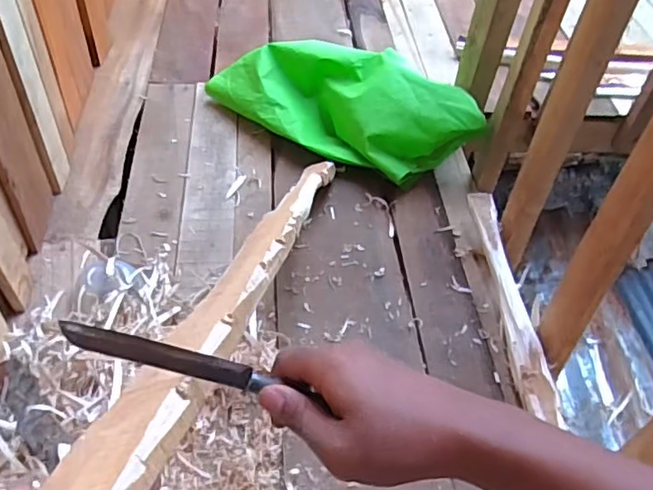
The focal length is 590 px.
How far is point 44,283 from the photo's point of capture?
83.4 centimetres

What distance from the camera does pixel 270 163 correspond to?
1.031 m

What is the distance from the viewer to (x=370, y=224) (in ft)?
3.153

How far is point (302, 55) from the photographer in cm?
109.6

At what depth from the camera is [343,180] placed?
101.8 centimetres

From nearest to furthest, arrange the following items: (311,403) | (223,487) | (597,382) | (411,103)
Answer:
(311,403) → (223,487) → (411,103) → (597,382)

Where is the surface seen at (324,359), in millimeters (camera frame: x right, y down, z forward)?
(-1, 67, 346)

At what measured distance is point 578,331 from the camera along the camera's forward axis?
2.336 ft

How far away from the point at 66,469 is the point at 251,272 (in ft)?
0.831

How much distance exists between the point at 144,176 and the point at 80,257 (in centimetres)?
18.8

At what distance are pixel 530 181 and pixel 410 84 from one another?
27.8 cm

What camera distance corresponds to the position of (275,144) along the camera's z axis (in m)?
1.058

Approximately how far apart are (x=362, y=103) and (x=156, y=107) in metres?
0.404

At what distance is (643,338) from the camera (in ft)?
4.463

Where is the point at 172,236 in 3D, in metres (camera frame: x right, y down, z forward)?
(-0.239, -0.013, 0.915)

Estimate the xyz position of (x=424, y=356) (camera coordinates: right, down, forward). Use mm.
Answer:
(131, 149, 790)

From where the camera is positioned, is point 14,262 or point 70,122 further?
point 70,122

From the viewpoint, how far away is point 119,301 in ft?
2.540

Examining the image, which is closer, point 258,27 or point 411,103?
point 411,103

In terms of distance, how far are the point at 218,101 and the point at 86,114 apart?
0.240 m

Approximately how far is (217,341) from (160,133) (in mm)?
754

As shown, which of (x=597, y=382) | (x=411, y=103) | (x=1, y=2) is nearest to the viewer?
(x=1, y=2)

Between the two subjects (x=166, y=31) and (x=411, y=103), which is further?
(x=166, y=31)
